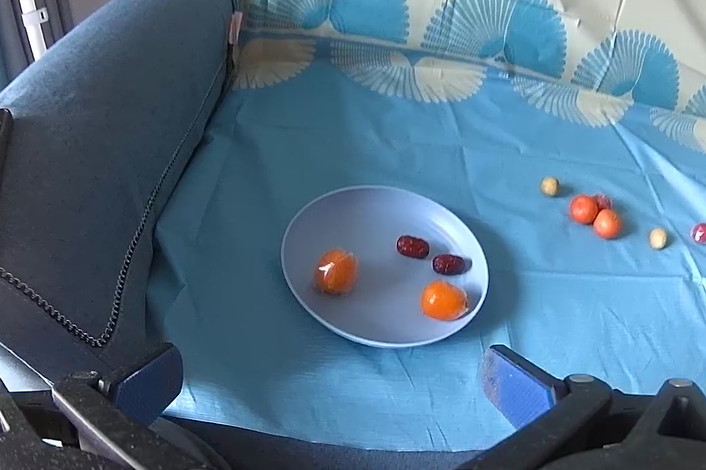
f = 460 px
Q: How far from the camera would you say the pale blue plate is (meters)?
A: 0.477 m
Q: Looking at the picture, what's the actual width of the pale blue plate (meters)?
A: 0.196 m
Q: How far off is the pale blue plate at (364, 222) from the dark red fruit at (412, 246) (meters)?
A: 0.059 m
